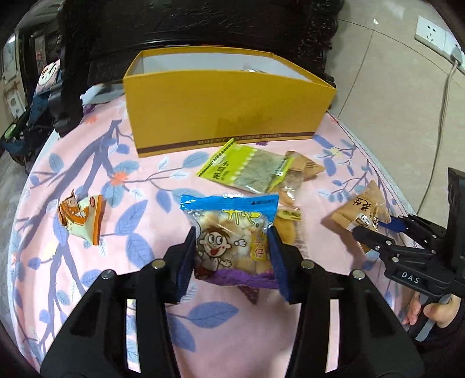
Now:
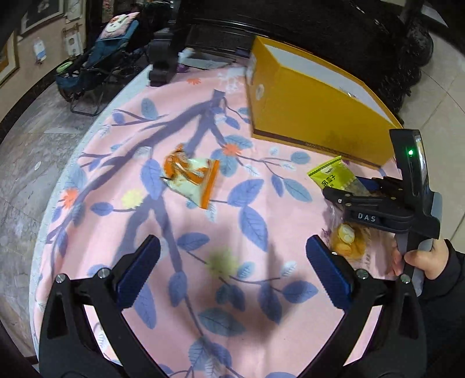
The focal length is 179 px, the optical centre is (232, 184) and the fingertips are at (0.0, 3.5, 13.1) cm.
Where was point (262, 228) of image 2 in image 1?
[148, 253]
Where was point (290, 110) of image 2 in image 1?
[156, 116]
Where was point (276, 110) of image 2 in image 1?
[142, 122]
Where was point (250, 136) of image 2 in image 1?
[138, 157]
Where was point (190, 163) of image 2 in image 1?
[78, 206]
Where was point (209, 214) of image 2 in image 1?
[101, 249]
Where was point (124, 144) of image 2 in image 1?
[37, 203]
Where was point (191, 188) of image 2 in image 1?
[79, 229]
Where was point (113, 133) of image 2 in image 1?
[32, 195]
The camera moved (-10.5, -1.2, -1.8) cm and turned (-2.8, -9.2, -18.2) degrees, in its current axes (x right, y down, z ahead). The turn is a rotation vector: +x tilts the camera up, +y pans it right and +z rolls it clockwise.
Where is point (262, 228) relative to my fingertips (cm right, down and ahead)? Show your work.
In image 1: (148, 253)
Lens distortion: too large to triangulate
Estimated depth ~ 18.9 cm
Right of the camera ~ 3.3 cm
Down from the camera ~ 4.8 cm
Offset = (right, down, depth) - fingertips = (3.3, 4.8, 18.9) - (0.0, 3.5, 13.1) = (3.3, 1.3, 5.8) cm
Between the fingers? no
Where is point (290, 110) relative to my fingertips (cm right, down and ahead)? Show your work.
In image 1: (156, 116)
Lens distortion: too large to triangulate
Estimated depth ~ 21.5 cm
Right of the camera ~ 7.8 cm
Down from the camera ~ -10.0 cm
Offset = (right, down, depth) - fingertips = (7.8, -10.0, 21.5) - (0.0, 3.5, 13.1) = (7.8, -13.5, 8.4) cm
Between the fingers? no
